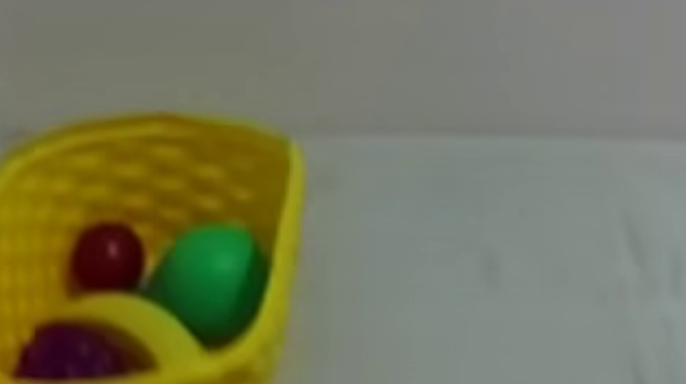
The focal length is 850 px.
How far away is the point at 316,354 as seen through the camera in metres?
0.49

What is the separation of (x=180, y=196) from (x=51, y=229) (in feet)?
0.28

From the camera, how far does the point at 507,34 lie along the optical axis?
0.63 metres

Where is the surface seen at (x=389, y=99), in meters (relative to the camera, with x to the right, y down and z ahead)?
(0.036, -0.073, 0.670)

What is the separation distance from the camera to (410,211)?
0.60 metres

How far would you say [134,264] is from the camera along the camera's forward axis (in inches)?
19.94

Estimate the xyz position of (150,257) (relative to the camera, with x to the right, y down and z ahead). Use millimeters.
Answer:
(-123, 41, 532)

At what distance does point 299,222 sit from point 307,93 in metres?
0.27

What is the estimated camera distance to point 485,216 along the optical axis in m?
0.59

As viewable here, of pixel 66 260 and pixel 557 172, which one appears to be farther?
pixel 557 172

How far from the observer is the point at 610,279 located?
0.53 metres

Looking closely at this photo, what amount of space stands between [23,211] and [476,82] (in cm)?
35.6

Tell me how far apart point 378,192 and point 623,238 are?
0.18m

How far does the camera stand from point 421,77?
65.8 centimetres

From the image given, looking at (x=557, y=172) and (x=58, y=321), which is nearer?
(x=58, y=321)

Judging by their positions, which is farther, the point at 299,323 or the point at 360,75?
the point at 360,75

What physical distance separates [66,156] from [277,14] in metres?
0.21

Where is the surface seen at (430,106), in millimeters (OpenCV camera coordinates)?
(69, -68, 669)

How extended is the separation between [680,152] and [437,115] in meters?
0.20

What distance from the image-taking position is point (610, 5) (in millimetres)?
613

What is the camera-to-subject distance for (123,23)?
64.7 centimetres
